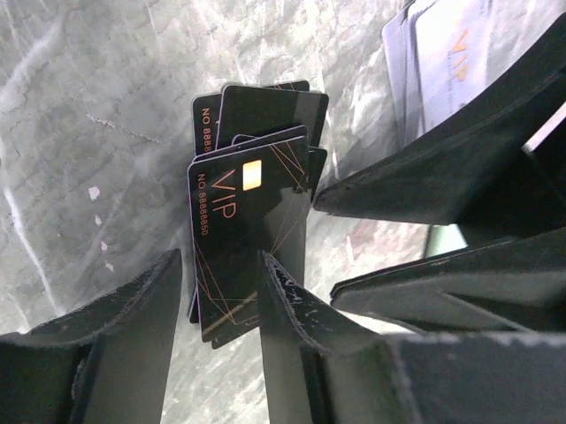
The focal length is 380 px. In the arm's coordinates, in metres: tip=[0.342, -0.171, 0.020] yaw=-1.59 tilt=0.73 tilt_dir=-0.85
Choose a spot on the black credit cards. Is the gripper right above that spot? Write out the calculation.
Black credit cards: at (244, 221)
Going straight down, the gripper lands at: (212, 254)
Error right in the image ≈ 0.015 m
Error up in the image ≈ 0.011 m
Image right, in the arm's axes = (cos(yaw), sin(yaw)) = (cos(-1.59), sin(-1.59)) = (-0.019, -1.000)
Image up, in the arm's axes = (-sin(yaw), cos(yaw)) = (1.000, -0.019)
Move = error right * image right + error up * image up = 0.015 * (-0.019, -1.000) + 0.011 * (1.000, -0.019) = (0.011, -0.015) m
Goal = tip + move = (0.342, -0.171) + (0.011, -0.015) = (0.353, -0.186) m
Distance to move = sqrt(0.011^2 + (-0.015)^2) = 0.019 m
Lined up (within 0.02 m)? 0.019 < 0.02, so yes
